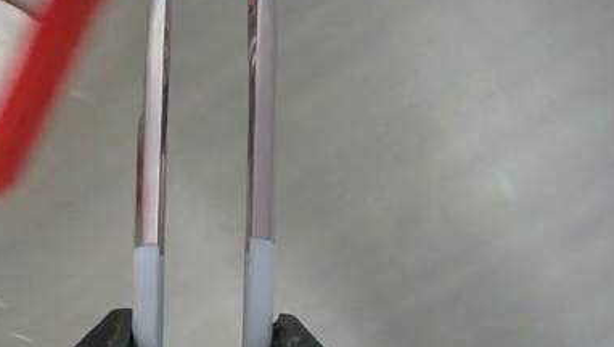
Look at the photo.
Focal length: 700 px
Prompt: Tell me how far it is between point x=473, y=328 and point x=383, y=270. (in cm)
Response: 5.1 centimetres

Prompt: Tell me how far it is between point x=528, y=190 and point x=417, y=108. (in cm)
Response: 6.3 centimetres

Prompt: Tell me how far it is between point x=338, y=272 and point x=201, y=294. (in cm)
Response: 6.6 centimetres

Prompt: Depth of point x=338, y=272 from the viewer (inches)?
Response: 13.0 inches

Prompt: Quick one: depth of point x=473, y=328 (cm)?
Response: 33.6 centimetres

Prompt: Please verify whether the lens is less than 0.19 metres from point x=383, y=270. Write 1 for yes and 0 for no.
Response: 0

